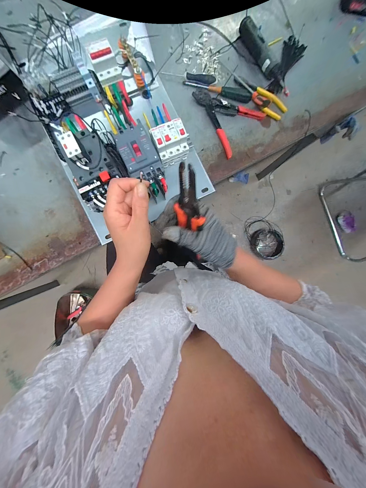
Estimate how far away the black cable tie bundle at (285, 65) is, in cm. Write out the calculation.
Edge pixels: (297, 39), (275, 94)
Real span across the line of sight ≈ 16.6 cm
Span in the image = √((297 - 275)² + (94 - 39)²) = 59 px
Focal length ≈ 170 px
Distance = focal length × real span / span in the image = 170 × 16.6 / 59 = 47.8 cm
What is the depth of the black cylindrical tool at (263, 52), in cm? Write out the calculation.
Edge pixels: (241, 20), (282, 89)
Real span across the line of sight ≈ 21.6 cm
Span in the image = √((282 - 241)² + (89 - 20)²) = 80 px
Distance = focal length × real span / span in the image = 170 × 21.6 / 80 = 45.9 cm
